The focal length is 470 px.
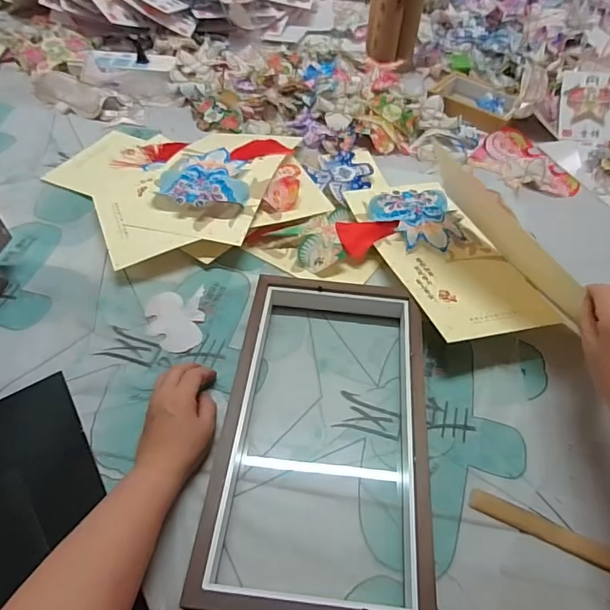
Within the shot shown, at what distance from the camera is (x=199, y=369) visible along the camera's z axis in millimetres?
515

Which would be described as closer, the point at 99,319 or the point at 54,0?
the point at 99,319

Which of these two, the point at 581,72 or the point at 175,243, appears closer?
the point at 175,243

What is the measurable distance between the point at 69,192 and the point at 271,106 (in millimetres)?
403

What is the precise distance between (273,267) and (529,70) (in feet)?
2.139

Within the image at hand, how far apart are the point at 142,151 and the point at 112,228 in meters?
0.239

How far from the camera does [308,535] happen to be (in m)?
0.451

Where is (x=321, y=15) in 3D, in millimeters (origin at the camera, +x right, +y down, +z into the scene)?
(46, -776, 1225)

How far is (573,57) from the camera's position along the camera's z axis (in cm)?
98.5

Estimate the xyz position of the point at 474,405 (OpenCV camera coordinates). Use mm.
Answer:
(190, 112, 526)

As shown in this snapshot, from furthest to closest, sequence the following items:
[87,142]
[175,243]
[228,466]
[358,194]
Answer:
1. [87,142]
2. [358,194]
3. [175,243]
4. [228,466]

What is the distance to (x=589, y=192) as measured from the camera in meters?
0.784

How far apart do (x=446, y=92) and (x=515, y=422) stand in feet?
2.470

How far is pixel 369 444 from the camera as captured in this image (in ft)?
1.646

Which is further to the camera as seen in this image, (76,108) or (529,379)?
(76,108)

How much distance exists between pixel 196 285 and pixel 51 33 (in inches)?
32.36

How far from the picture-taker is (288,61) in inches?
40.41

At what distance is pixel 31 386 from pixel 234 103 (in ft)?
2.022

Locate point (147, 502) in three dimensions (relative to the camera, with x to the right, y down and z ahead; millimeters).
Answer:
(-130, 163, 399)

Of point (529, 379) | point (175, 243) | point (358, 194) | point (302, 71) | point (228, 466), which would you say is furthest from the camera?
point (302, 71)

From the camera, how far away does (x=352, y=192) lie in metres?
0.732

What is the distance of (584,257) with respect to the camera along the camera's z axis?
0.634 meters

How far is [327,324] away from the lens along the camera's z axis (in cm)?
59.9
